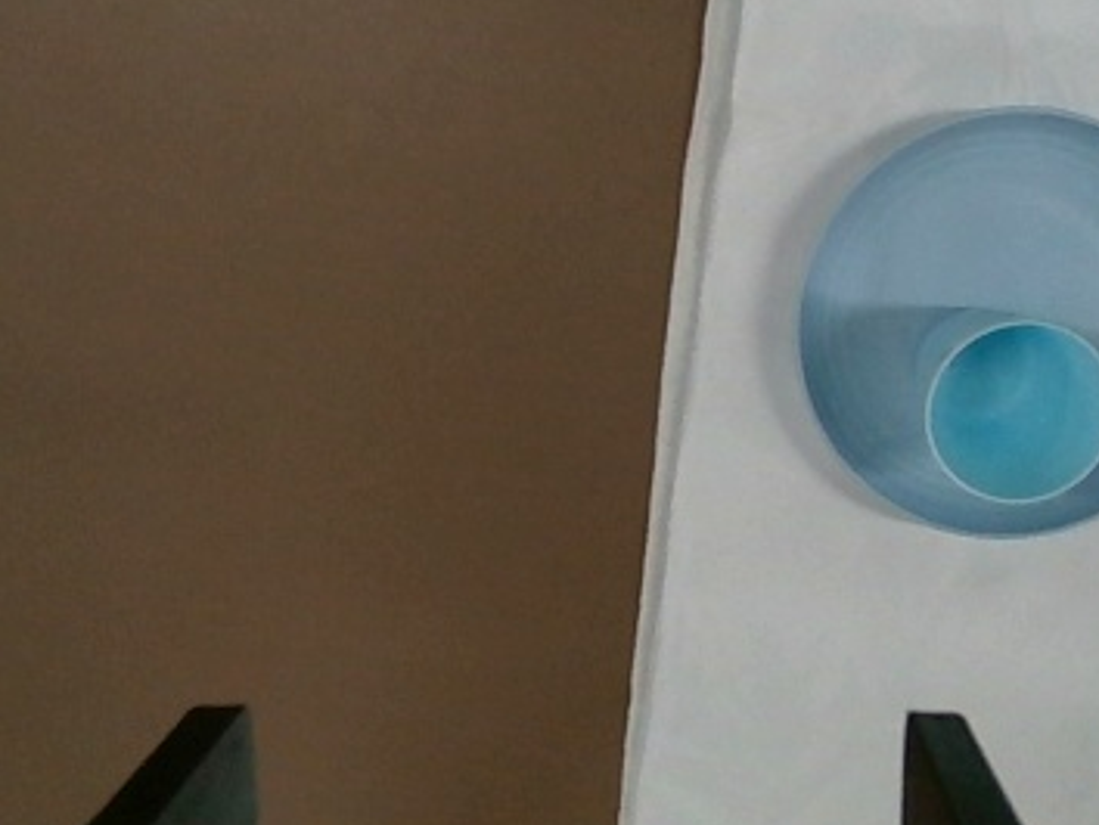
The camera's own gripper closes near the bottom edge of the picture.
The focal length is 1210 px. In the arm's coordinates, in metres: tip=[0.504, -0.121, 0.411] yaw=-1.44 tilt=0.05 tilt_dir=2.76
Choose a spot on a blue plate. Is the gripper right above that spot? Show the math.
Blue plate: at (1038, 215)
Spot straight below the gripper: (652, 352)
Offset right in the picture ≈ 0.180 m
Offset up in the picture ≈ 0.063 m
Picture right, in the arm's axes = (cos(yaw), sin(yaw)) = (cos(-1.44), sin(-1.44)) = (0.130, -0.991)
Picture up, in the arm's axes = (-sin(yaw), cos(yaw)) = (0.991, 0.130)
Move = offset right * picture right + offset up * picture up = 0.180 * (0.130, -0.991) + 0.063 * (0.991, 0.130) = (0.086, -0.170) m
Goal = tip + move = (0.504, -0.121) + (0.086, -0.170) = (0.590, -0.291) m
Distance to move = sqrt(0.086^2 + (-0.170)^2) = 0.191 m
Lined up (within 0.02 m)? 0.191 >= 0.02, so no
